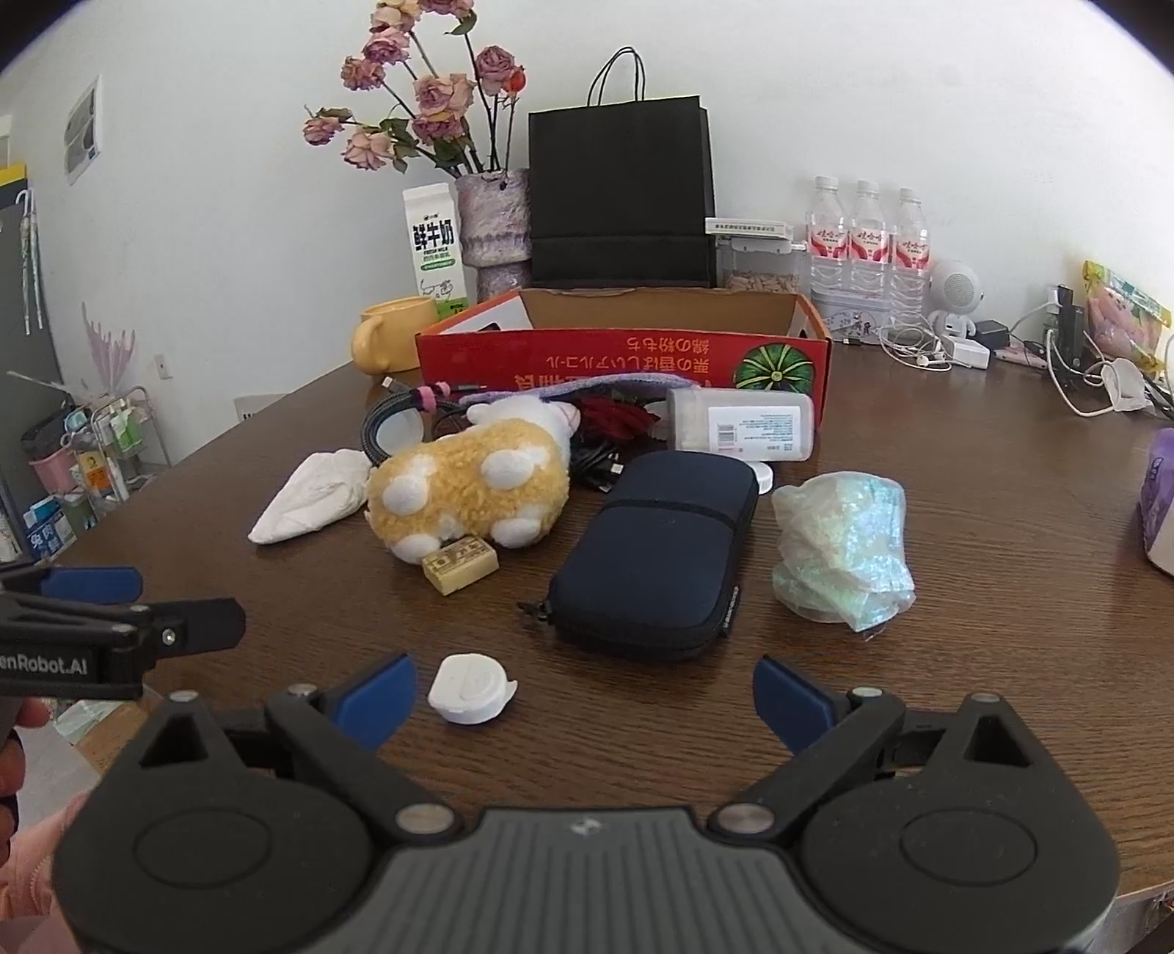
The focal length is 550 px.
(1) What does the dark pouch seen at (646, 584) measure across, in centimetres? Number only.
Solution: 6.9
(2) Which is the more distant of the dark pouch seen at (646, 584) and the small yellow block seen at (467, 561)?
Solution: small yellow block
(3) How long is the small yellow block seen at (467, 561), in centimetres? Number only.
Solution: 3.4
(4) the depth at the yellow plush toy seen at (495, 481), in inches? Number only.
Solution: 9.8
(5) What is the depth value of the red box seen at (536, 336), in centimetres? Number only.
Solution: 39.6
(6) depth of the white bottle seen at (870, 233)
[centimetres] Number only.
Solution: 60.6
